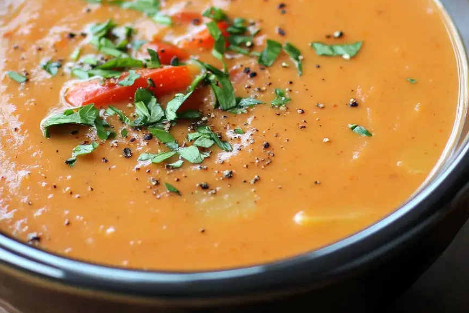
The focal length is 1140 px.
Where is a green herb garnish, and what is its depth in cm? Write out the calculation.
Location: (71, 118)
Edges: (40, 125), (98, 112)
Size in the image = √((98 - 40)² + (125 - 112)²) = 59 px
True size ≈ 1.3 cm
Depth = focal length · true size / size in the image = 1140 · 1.3 / 59 = 25.1 cm
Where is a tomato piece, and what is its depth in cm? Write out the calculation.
Location: (124, 92)
Edges: (65, 97), (192, 74)
Size in the image = √((192 - 65)² + (97 - 74)²) = 129 px
True size ≈ 3.0 cm
Depth = focal length · true size / size in the image = 1140 · 3.0 / 129 = 26.5 cm
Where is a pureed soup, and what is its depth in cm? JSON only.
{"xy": [191, 88], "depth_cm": 26.5}
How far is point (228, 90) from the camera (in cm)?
26.5
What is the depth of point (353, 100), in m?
0.265
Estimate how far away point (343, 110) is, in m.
0.262
